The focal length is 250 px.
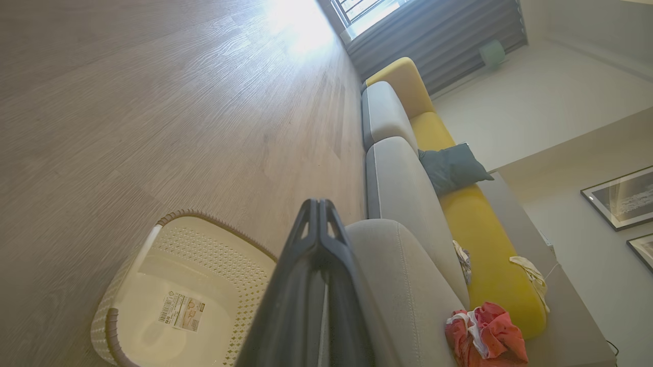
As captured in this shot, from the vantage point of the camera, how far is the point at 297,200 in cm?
94.5

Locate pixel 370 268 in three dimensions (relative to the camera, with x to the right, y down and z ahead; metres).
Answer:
(0.120, 0.242, 0.648)

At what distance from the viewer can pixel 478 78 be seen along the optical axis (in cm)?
323.4

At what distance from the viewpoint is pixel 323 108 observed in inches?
62.64

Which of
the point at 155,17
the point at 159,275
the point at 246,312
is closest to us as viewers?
the point at 159,275

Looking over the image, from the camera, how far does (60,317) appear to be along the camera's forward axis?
1.086ft

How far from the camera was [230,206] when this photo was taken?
2.202 feet

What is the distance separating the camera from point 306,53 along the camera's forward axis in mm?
1775

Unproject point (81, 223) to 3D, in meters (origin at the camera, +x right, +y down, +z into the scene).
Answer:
(-0.400, 0.078, 0.397)

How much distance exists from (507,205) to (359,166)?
1.174m

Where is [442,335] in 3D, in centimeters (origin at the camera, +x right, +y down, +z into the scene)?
(26.2, 35.7, 54.6)

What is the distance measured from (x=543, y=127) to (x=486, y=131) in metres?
0.463

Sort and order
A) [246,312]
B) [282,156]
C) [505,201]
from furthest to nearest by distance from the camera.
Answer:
[505,201], [282,156], [246,312]

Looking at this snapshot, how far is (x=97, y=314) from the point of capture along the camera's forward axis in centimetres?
33.1

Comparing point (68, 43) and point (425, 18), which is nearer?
point (68, 43)

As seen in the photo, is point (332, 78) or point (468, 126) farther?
point (468, 126)

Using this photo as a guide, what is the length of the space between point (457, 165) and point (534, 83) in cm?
174.6

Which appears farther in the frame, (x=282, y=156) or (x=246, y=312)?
(x=282, y=156)

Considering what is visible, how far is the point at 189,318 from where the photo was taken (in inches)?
18.32

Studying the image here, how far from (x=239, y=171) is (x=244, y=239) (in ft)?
1.062

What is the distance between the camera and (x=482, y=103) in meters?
2.862

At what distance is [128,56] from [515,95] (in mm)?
3340

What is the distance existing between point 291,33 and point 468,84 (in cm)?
266.6
